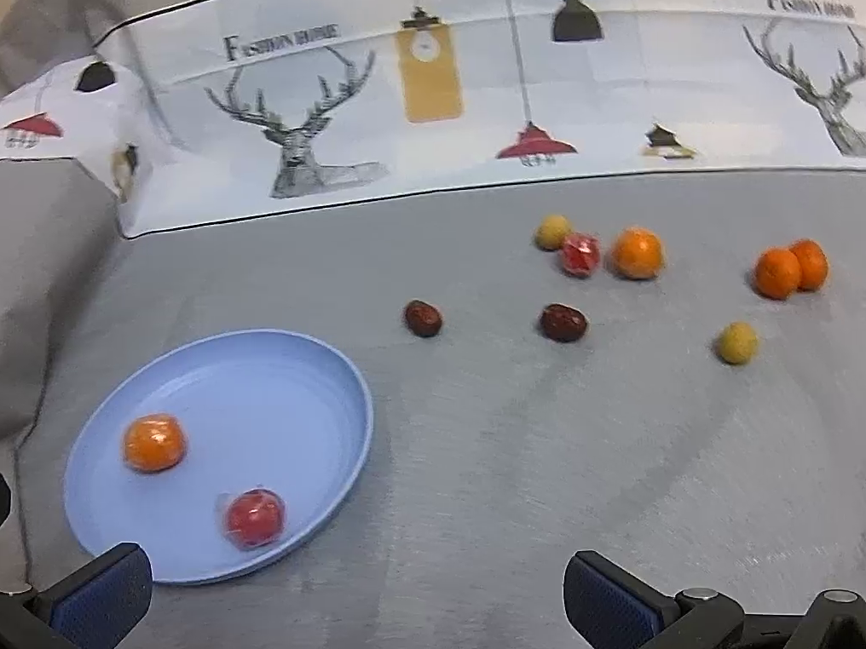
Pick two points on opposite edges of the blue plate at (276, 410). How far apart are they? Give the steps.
Physical size ≈ 19.6 cm
Edges: (73, 531), (366, 384)
Apparent size = √((366 − 73)² + (531 − 384)²) = 328 px
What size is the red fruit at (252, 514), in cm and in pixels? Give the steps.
Physical size ≈ 3.0 cm
Edges: (247, 492), (261, 546)
Apparent size = √((261 − 247)² + (546 − 492)²) = 56 px
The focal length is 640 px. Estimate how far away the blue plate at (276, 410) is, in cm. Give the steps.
Depth = focal length × physical size / apparent size = 640 × 19.6 / 328 = 38.2 cm
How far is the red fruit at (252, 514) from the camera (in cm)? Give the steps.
Depth = focal length × physical size / apparent size = 640 × 3.0 / 56 = 34.3 cm
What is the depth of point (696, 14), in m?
0.520
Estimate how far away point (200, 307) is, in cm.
52.1
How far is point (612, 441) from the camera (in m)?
0.338
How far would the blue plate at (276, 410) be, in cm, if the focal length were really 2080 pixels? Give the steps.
Depth = focal length × physical size / apparent size = 2080 × 19.6 / 328 = 124.3 cm
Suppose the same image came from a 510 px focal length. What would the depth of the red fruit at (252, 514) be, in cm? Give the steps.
Depth = focal length × physical size / apparent size = 510 × 3.0 / 56 = 27.3 cm
